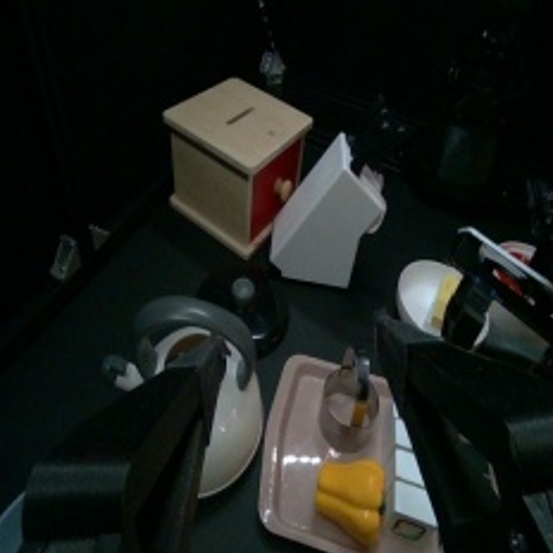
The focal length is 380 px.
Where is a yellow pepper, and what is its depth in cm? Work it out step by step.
Pixel: (351, 494)
Endpoints: (315, 498), (381, 504)
Apparent size = √((381 - 315)² + (504 - 498)²) = 66 px
Real size ≈ 5.3 cm
Depth = focal length × real size / apparent size = 380 × 5.3 / 66 = 30.5 cm
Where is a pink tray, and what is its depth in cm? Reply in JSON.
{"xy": [294, 444], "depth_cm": 34.6}
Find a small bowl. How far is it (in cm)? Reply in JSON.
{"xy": [418, 284], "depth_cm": 48.7}
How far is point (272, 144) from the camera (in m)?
0.462
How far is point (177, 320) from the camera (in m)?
0.269
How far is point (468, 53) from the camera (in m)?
0.599
